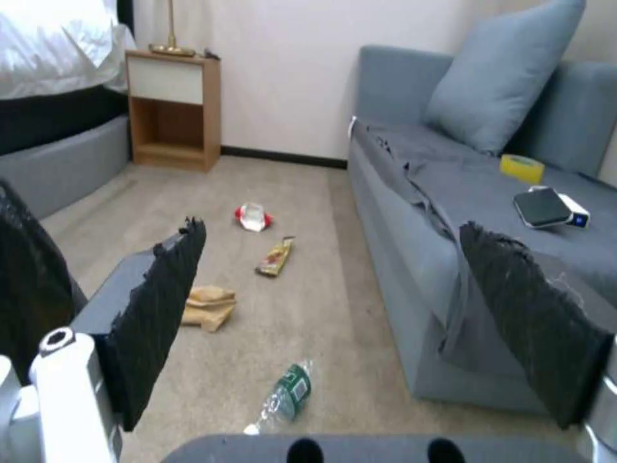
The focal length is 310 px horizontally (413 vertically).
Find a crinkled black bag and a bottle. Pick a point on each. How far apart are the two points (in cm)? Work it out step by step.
Crinkled black bag: at (39, 261), depth ≈ 24.1 cm
Bottle: at (286, 400), depth ≈ 61.1 cm
Difference in the image plane ≈ 28.3 cm
Depth difference = 61.1 − 24.1 = 37.0 cm
Straight-line distance = √(difference in the image plane² + depth difference²) = √(28.3² + 37.0²) = 46.6 cm
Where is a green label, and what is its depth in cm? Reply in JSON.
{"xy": [296, 381], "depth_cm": 63.1}
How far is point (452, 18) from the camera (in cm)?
179.2
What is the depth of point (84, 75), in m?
1.287
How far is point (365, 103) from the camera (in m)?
1.791
